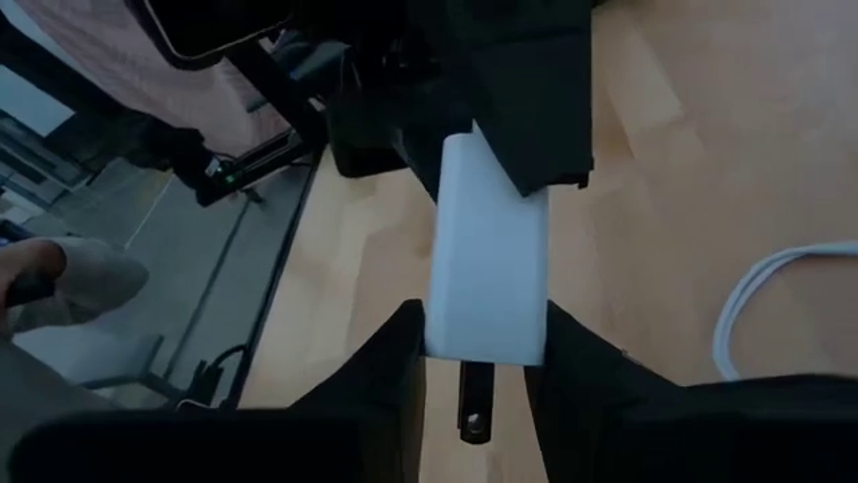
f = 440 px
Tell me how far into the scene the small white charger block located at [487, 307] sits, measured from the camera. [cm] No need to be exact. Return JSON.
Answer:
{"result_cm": 8}
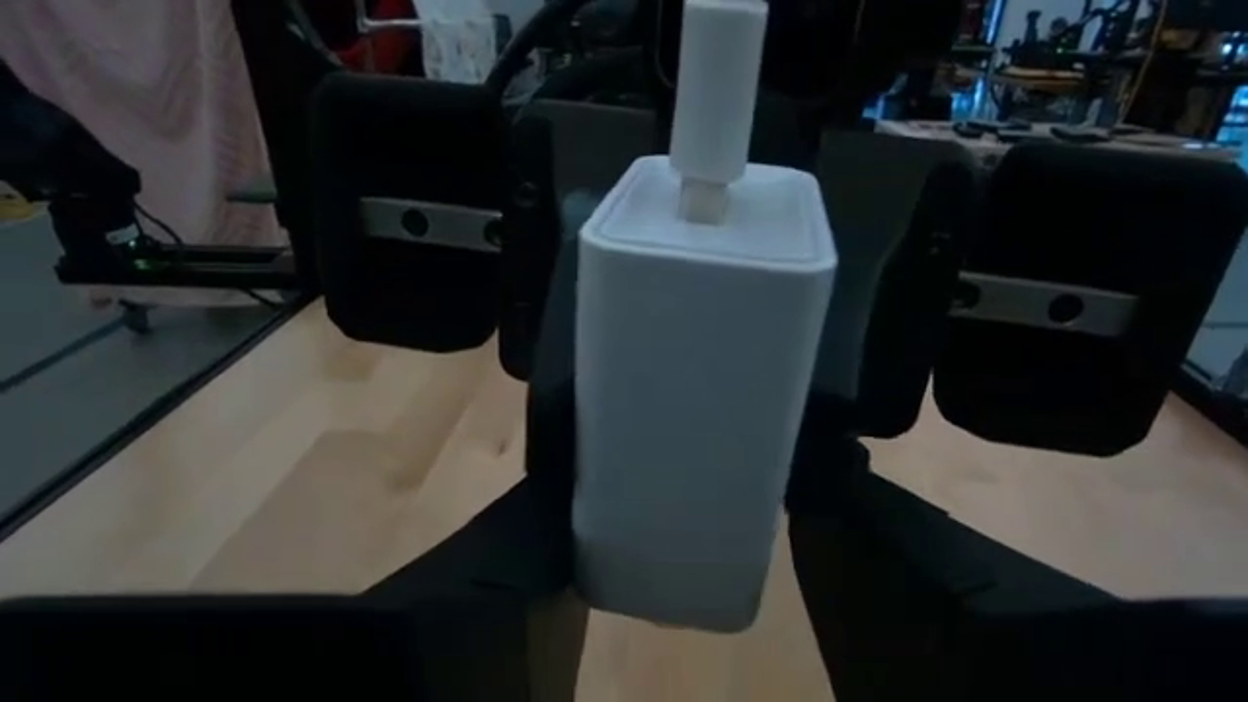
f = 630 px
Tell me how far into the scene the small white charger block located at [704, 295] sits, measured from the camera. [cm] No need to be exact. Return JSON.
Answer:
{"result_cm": 6}
